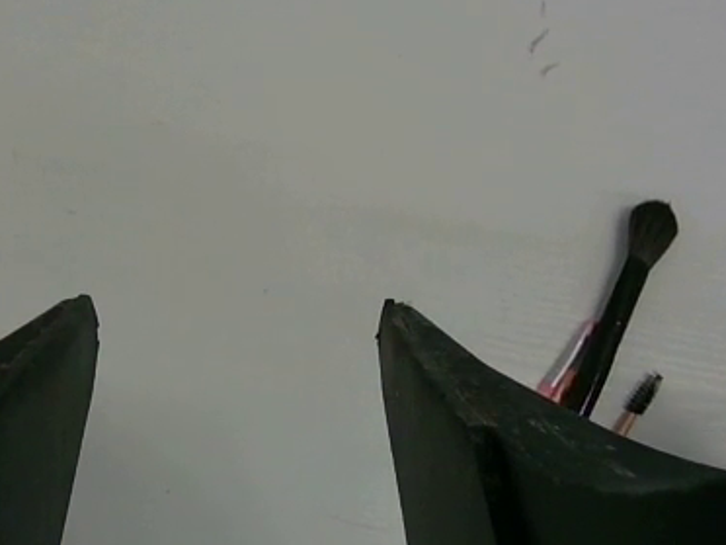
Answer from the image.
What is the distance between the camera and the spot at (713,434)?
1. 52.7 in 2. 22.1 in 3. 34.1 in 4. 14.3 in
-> 4. 14.3 in
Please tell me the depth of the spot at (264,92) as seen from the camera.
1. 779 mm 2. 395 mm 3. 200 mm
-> 2. 395 mm
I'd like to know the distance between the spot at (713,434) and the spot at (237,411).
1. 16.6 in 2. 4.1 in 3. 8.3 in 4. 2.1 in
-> 3. 8.3 in
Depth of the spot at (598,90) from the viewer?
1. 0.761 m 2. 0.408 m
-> 2. 0.408 m
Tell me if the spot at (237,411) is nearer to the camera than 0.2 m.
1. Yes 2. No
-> 2. No
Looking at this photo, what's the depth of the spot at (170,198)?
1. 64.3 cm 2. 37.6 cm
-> 2. 37.6 cm
